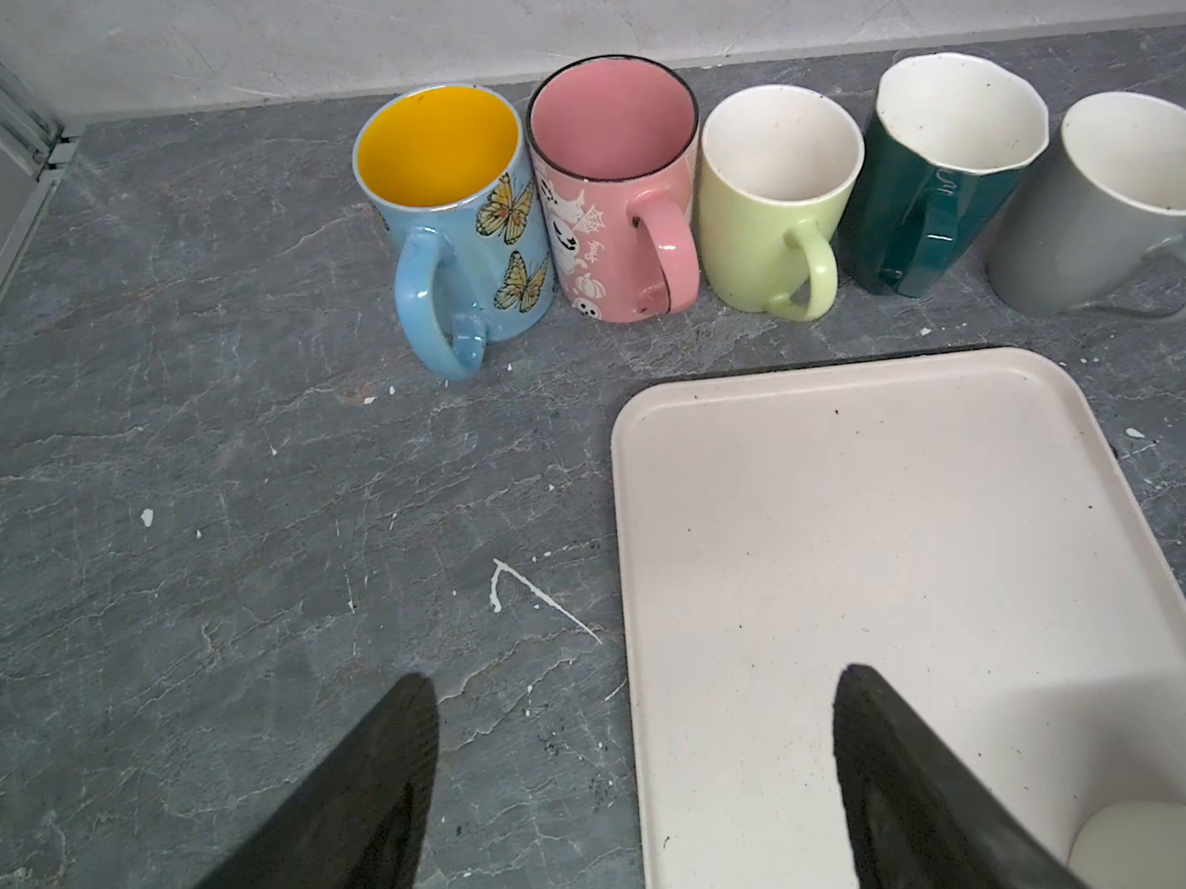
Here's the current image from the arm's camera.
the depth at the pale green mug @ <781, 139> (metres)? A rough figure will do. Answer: approximately 0.33 metres
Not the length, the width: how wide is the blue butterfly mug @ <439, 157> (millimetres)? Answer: approximately 72 millimetres
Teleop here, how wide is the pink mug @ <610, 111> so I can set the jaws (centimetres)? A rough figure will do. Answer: approximately 8 centimetres
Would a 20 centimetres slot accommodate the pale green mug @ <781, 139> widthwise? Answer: yes
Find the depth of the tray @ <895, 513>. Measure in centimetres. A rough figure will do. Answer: approximately 31 centimetres
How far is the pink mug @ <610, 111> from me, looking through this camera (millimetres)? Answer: approximately 320 millimetres
